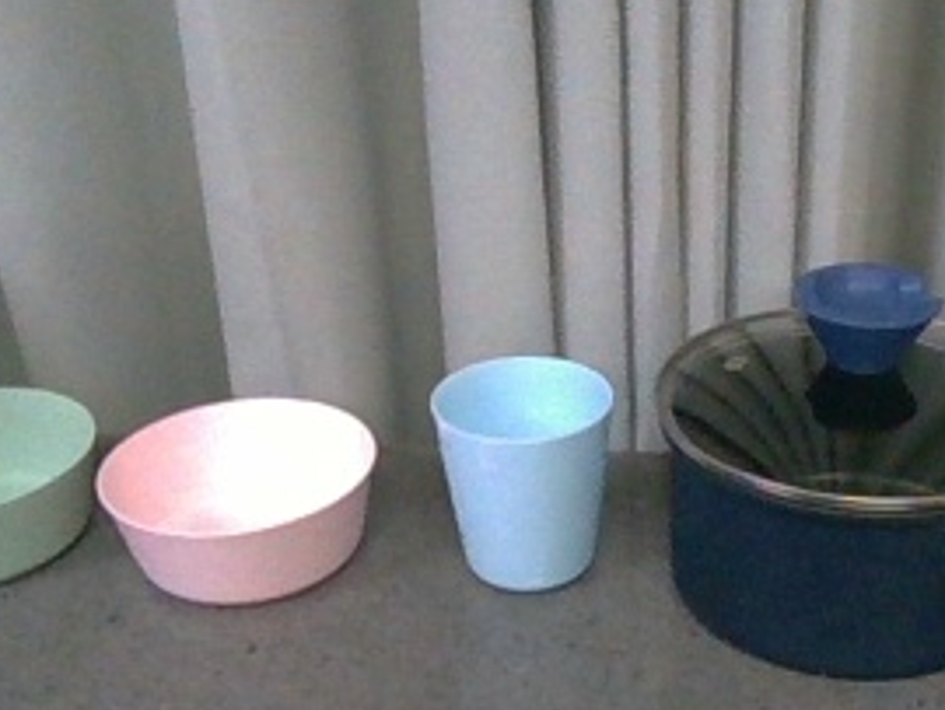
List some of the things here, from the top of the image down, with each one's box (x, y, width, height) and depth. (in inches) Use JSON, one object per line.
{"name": "light blue cup", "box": [430, 357, 186, 234], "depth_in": 23.1}
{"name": "pink bowl", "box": [98, 399, 280, 206], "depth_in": 26.0}

